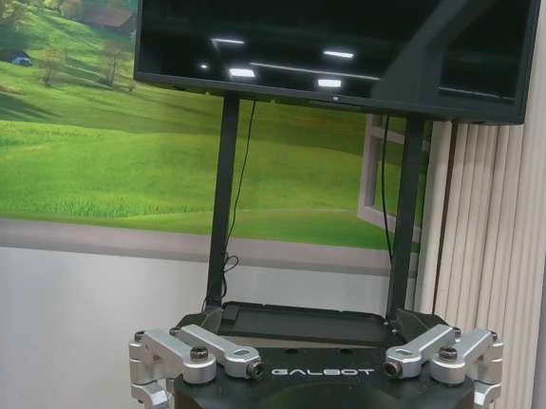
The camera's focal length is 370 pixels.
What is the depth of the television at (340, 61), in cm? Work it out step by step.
Real span ≈ 96.0 cm
Opposite edges: (136, 61), (531, 61)
Apparent span = 531 - 136 = 395 px
Distance = focal length · real span / apparent span = 370 · 96.0 / 395 = 89.9 cm
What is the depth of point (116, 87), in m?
1.080
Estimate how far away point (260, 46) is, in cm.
87.9
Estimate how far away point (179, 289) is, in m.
1.139
